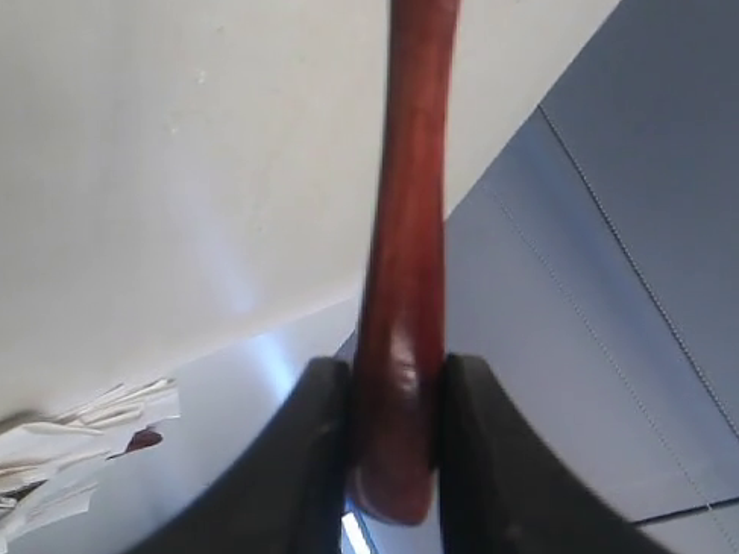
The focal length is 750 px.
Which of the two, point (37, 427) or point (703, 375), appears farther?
point (703, 375)

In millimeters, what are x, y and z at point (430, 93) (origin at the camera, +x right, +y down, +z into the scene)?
(8, -24, 98)

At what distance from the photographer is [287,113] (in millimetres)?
336

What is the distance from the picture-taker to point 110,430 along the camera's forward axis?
0.623 metres

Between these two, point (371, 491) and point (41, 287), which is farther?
point (41, 287)

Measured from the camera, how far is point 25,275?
0.361 m

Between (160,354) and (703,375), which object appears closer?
(160,354)

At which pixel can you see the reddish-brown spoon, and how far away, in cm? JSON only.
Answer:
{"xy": [413, 167], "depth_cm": 10.1}

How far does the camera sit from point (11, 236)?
325 mm

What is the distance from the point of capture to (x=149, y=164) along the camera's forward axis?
0.322 meters

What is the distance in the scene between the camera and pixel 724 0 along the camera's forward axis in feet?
2.015

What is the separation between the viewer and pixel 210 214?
39.3 centimetres

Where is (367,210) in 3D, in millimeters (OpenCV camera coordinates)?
(-1, -45, 502)

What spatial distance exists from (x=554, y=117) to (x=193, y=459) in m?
0.648

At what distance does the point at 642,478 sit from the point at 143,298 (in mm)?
758

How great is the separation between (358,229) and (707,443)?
1.841ft

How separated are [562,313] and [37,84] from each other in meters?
0.813

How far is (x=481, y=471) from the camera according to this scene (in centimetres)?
8.5
